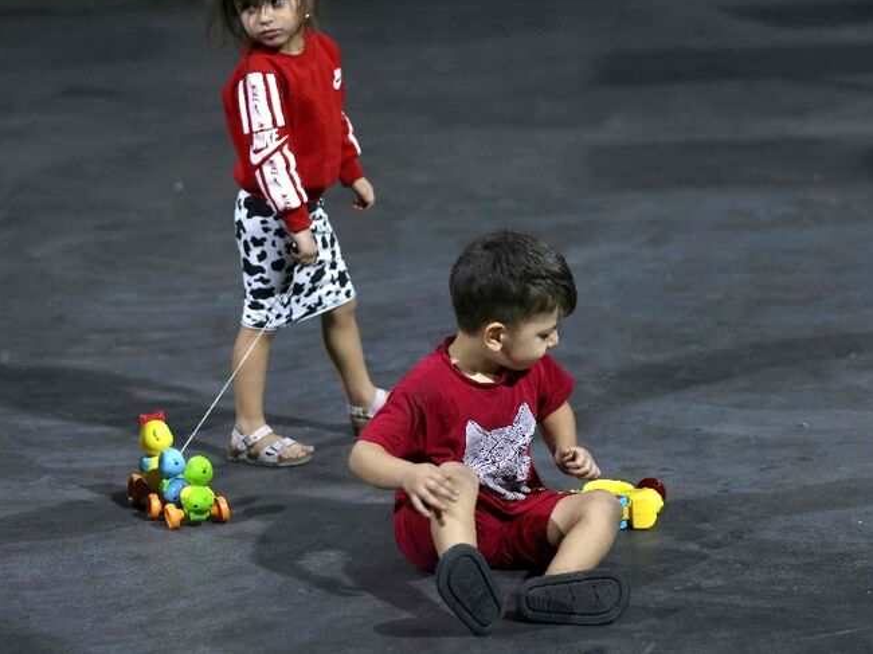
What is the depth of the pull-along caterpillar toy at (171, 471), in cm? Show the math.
Endpoints: (138, 422), (231, 516)
True size ≈ 34.7 cm
Size in pixels = sqrt((231 - 138)^2 + (516 - 422)^2) = 132 px
Focal length ≈ 3880 px
Depth = focal length * true size / size in pixels = 3880 * 34.7 / 132 = 1020.0 cm
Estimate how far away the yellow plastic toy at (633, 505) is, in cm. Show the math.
Endpoints: (581, 491), (665, 490)
True size ≈ 21.2 cm
Size in pixels = sqrt((665 - 581)^2 + (491 - 490)^2) = 84 px
Depth = focal length * true size / size in pixels = 3880 * 21.2 / 84 = 979.2 cm
